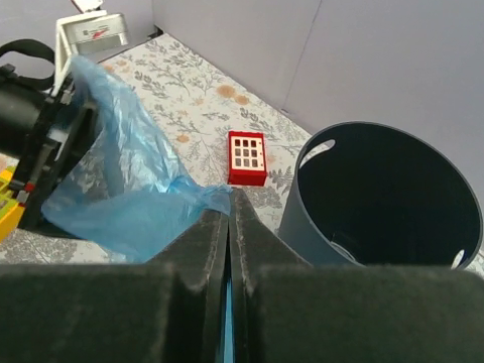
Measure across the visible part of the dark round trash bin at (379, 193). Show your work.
Actual span ≈ 19.5 cm
Edges: (290, 191), (476, 197)
Span in pixels = √((476 - 290)² + (197 - 191)²) = 186 px
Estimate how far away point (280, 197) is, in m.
0.675
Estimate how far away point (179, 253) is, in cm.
8.6
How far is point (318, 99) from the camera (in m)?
0.742
